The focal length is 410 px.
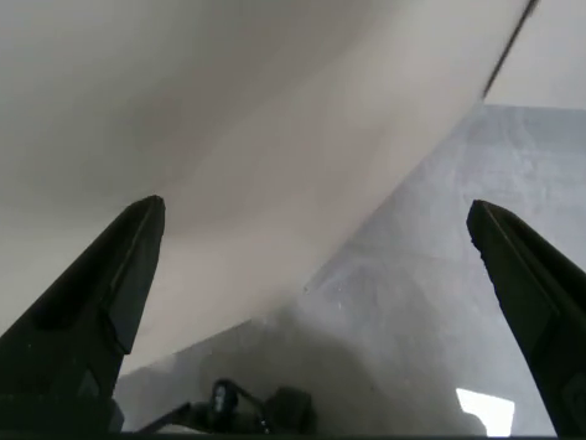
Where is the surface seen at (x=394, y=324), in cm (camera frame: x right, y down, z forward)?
(17.8, 18.2, 71.0)

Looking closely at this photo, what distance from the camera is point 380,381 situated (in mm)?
716

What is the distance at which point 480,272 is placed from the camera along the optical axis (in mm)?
674

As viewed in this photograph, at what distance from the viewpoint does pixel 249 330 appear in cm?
78.9

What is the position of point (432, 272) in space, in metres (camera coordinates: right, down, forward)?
(0.239, 0.089, 0.694)

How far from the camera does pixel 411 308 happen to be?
0.70 meters

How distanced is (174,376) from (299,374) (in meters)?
0.26

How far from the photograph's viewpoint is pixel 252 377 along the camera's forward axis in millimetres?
783

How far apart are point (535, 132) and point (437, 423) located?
51.5cm

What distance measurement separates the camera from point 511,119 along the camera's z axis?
662 millimetres

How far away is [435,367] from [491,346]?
98mm

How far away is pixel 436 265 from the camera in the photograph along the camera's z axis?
0.69 meters

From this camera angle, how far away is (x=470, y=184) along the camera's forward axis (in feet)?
2.21

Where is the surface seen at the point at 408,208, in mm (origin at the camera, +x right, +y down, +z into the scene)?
(197, -19, 696)

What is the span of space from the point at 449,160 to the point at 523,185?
12.2cm

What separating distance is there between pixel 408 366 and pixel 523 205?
331mm

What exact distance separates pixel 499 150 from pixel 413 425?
19.42 inches

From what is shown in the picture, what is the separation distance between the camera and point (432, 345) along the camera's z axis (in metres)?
0.69
